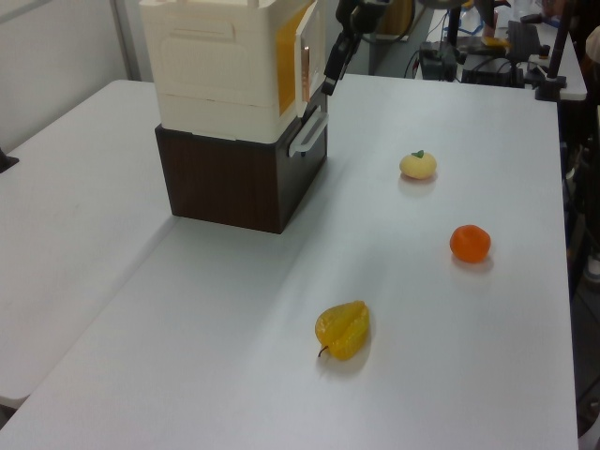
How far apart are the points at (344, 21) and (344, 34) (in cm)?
2.1
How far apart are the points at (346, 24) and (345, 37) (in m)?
0.02
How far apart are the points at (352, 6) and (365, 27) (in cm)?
4.0
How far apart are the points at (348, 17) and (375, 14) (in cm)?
4.3
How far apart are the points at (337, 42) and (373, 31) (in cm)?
6.3
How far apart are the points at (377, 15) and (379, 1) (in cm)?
3.1
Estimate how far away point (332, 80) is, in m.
0.99
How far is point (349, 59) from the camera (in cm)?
96.8
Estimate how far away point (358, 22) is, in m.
0.92
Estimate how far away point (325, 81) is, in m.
1.00
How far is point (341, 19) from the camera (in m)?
0.93
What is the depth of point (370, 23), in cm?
92.2
